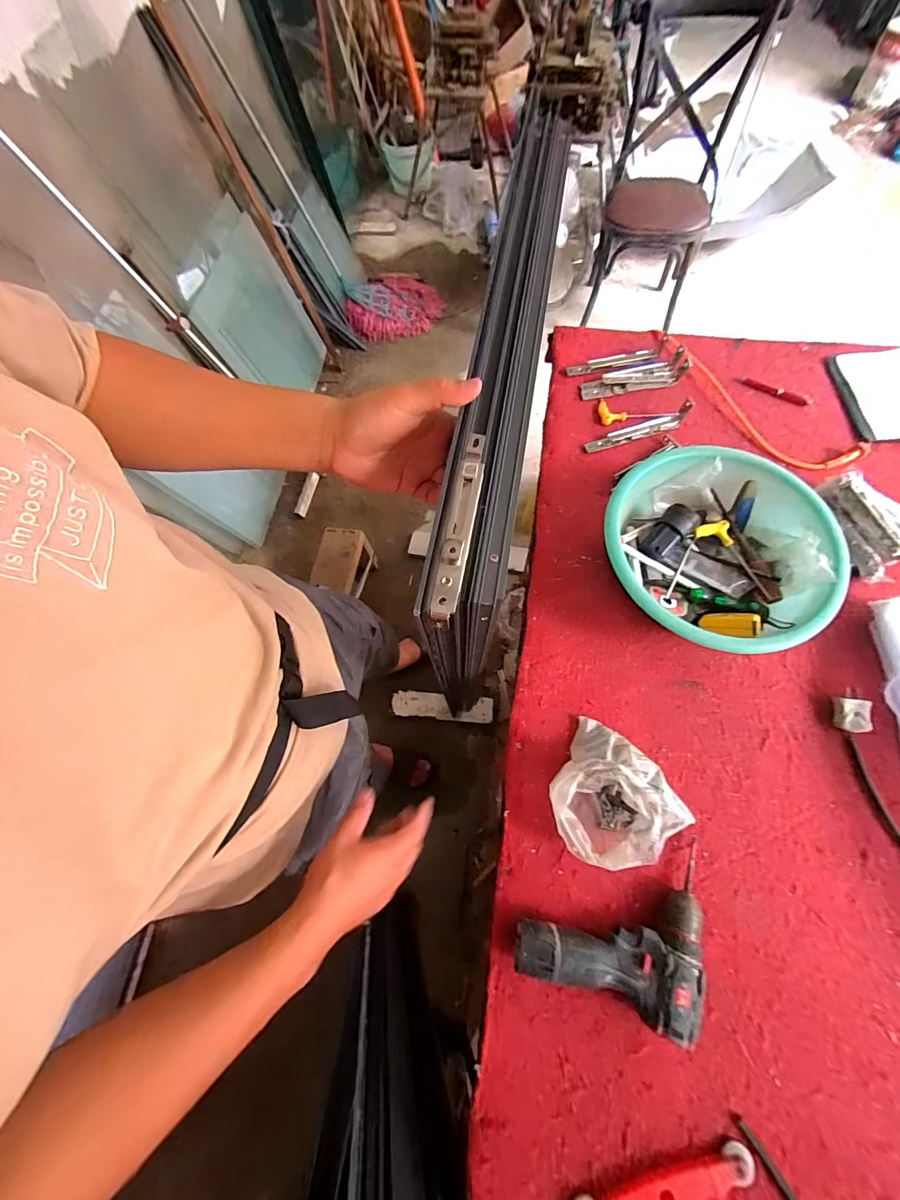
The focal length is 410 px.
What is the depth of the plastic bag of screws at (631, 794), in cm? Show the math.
Opposite edges: (579, 718), (688, 827)
Real size ~ 19.7 cm
Apparent size = sqrt((688 - 579)**2 + (827 - 718)**2) = 154 px
Distance from the camera = focal length * real size / apparent size = 410 * 19.7 / 154 = 52.4 cm
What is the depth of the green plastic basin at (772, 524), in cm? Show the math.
Opposite edges: (605, 551), (849, 551)
Real size ~ 37.1 cm
Apparent size = 849 - 605 = 244 px
Distance from the camera = focal length * real size / apparent size = 410 * 37.1 / 244 = 62.3 cm
